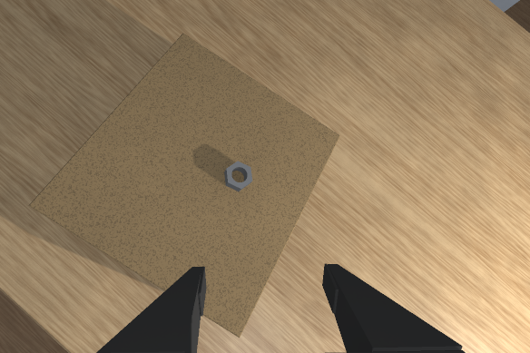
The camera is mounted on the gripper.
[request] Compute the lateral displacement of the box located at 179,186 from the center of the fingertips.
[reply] Left by 2.2 inches.
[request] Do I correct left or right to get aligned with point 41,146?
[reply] Left.
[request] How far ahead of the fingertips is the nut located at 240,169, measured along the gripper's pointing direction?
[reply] 4.5 inches.
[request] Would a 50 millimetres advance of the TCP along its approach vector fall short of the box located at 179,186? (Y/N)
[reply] Y.
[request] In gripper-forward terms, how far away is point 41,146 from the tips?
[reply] 6.7 inches.
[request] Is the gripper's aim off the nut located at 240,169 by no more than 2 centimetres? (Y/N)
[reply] Y.
